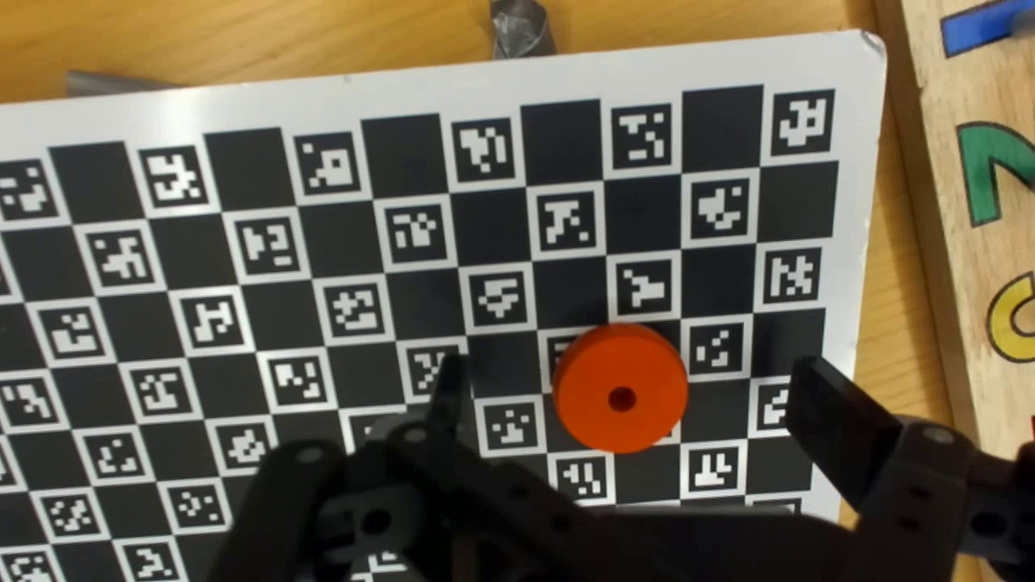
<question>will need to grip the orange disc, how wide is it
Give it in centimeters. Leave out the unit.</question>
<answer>3.6</answer>
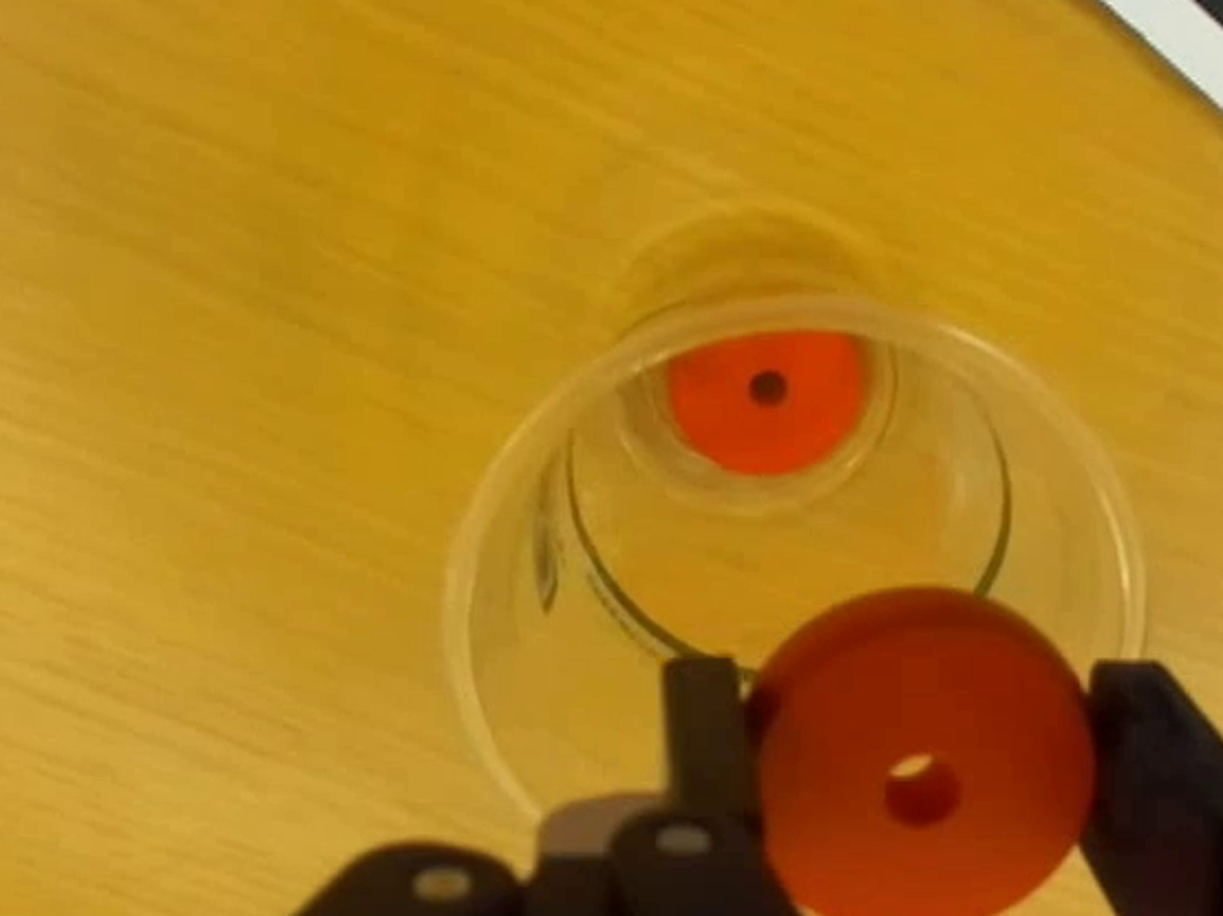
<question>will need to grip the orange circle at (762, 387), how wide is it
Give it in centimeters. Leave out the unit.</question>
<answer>3.6</answer>
